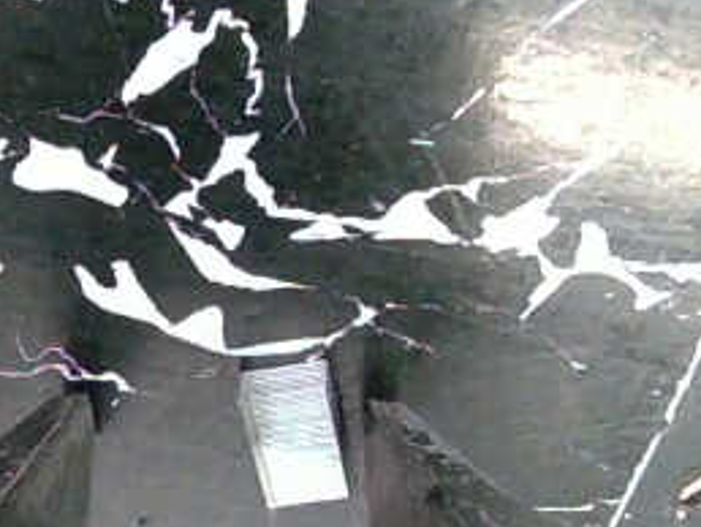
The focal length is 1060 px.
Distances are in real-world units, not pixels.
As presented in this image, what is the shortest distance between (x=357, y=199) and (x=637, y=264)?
38 mm

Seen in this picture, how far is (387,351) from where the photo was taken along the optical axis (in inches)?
5.79

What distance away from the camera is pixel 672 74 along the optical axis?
13.0 cm

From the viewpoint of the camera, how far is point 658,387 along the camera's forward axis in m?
0.152

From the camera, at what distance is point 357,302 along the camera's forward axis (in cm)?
14.3

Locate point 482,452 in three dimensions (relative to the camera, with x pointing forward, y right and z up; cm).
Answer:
(15.6, 1.9, -2.7)

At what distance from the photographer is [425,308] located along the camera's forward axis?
144 millimetres

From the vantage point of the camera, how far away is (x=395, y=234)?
13.8 cm

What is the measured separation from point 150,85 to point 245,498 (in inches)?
2.60

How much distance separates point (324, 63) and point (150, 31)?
0.068 feet

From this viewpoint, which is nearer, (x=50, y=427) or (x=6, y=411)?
(x=50, y=427)

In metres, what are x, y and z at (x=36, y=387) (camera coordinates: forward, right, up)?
(0.148, -0.045, -0.018)

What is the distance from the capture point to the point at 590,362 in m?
0.149

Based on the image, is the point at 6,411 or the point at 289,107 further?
the point at 6,411

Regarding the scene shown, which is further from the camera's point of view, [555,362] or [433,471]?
[555,362]

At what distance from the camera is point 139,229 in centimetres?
13.6

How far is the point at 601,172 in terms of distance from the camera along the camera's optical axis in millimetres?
135

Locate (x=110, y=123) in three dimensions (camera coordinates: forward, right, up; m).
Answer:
(0.129, -0.030, 0.017)

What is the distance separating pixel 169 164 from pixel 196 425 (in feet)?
0.135

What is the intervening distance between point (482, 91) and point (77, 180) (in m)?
0.051
